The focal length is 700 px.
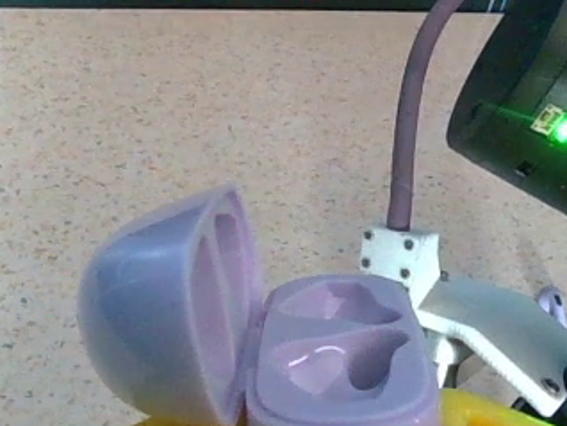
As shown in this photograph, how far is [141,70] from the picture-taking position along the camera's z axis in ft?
1.655

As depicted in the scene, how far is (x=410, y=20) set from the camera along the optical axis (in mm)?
681

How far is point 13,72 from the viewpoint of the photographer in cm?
47.0

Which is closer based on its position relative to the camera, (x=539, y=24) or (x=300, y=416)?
(x=300, y=416)

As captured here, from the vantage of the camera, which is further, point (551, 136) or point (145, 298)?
point (551, 136)

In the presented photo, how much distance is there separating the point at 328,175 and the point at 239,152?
0.195ft

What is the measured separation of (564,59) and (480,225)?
12.10 inches

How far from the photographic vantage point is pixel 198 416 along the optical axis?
0.069 metres

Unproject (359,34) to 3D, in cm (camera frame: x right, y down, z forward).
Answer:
(7.0, -16.4, 62.9)

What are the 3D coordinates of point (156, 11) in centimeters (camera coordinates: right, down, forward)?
(-10.6, -16.8, 58.0)

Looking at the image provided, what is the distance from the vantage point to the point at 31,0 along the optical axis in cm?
54.4

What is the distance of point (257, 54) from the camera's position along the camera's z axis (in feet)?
1.827

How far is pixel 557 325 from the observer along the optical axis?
0.768 feet

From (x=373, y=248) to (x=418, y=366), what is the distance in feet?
0.478

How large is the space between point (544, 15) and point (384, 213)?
0.286 metres

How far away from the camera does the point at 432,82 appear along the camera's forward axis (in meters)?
0.580

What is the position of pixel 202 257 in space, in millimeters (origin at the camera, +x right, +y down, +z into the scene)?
(-8, 5, 75)

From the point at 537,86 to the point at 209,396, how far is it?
107 millimetres

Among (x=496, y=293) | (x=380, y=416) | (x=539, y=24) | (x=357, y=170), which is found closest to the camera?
(x=380, y=416)

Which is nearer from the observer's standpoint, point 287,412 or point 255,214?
point 287,412

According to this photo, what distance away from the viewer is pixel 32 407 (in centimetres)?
28.9

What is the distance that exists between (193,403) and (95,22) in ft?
1.717

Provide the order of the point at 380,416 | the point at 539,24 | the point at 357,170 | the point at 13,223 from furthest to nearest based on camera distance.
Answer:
the point at 357,170, the point at 13,223, the point at 539,24, the point at 380,416
